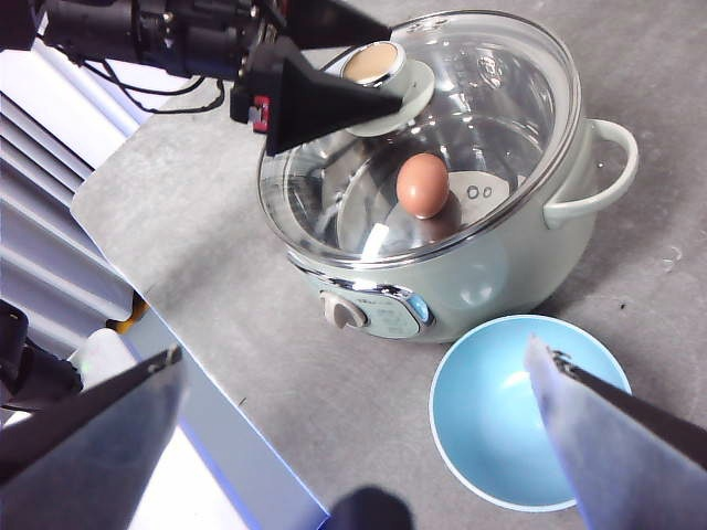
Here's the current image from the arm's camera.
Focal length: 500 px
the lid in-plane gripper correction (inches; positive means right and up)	+3.9, +2.3
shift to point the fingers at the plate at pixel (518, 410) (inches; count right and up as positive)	+4.3, -5.8
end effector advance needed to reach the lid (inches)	11.7
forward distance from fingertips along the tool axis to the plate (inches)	6.7
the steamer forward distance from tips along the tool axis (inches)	6.8
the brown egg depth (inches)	15.1
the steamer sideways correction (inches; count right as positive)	+3.3
